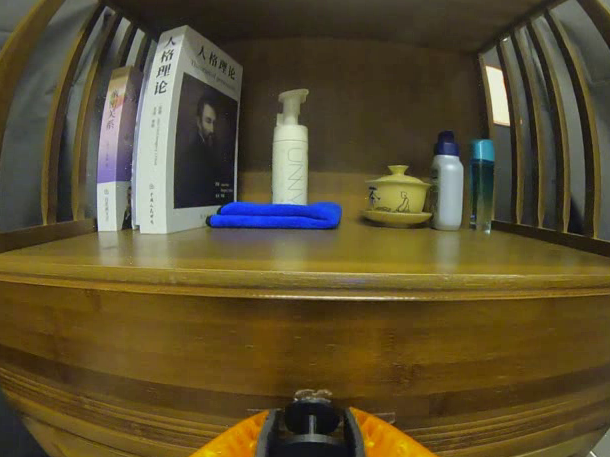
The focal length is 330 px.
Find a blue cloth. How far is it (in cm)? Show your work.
Location: (245, 215)
Opposite edges: (212, 215), (340, 215)
Size in pixels = 340 - 212 = 128 px
True size: about 13.4 cm
Distance from the camera = focal length * true size / size in pixels = 330 * 13.4 / 128 = 34.5 cm
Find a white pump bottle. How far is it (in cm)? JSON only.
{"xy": [289, 167], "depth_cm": 36.0}
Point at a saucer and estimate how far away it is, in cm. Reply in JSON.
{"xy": [387, 217], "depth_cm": 35.5}
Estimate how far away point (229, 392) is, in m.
0.150
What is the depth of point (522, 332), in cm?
13.7
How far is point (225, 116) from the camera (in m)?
0.354
